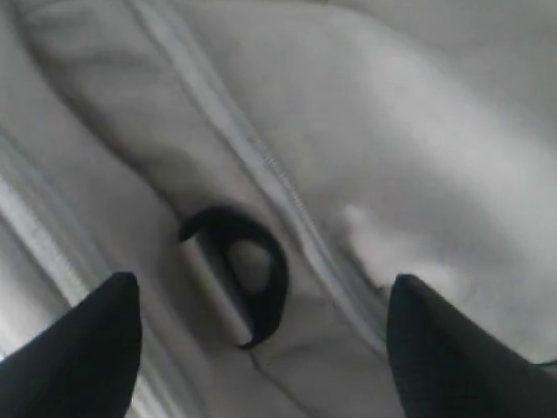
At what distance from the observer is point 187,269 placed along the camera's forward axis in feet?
0.57

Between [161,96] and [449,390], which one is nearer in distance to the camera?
[449,390]

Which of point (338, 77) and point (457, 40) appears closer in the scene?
point (338, 77)

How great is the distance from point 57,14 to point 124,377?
13.5 centimetres

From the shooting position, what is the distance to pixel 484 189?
20.7 cm

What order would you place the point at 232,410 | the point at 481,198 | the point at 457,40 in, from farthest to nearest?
the point at 457,40 > the point at 481,198 > the point at 232,410

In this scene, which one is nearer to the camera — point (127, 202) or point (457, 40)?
point (127, 202)

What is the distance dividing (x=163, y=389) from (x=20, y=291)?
0.05 metres

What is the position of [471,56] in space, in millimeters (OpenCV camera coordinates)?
(109, -87, 290)

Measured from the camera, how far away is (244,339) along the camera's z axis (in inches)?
6.89

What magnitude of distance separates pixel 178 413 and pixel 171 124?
9.5 cm

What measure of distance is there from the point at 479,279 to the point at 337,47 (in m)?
0.11

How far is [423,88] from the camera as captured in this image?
20.7 centimetres

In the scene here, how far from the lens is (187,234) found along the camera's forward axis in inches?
7.07

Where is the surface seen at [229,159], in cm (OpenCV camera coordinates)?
(-1.8, -1.8, 18.4)

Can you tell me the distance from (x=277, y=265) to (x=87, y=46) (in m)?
0.10

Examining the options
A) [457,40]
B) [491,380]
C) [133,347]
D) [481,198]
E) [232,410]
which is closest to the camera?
[491,380]

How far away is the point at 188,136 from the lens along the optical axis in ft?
0.60

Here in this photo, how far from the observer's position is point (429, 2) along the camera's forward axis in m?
0.30

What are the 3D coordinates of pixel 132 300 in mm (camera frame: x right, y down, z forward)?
(-31, 19, 109)

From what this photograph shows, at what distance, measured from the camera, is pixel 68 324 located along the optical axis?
91 mm

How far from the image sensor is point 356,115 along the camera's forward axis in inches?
8.00

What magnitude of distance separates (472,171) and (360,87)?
56mm
